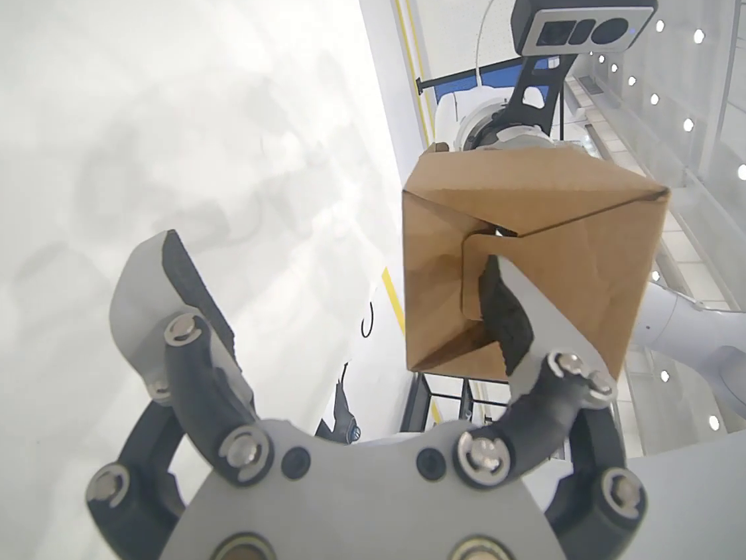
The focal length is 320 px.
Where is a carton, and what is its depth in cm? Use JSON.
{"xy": [559, 257], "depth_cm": 11.4}
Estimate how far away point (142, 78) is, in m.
0.196
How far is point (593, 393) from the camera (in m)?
0.074
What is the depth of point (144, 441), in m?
0.070
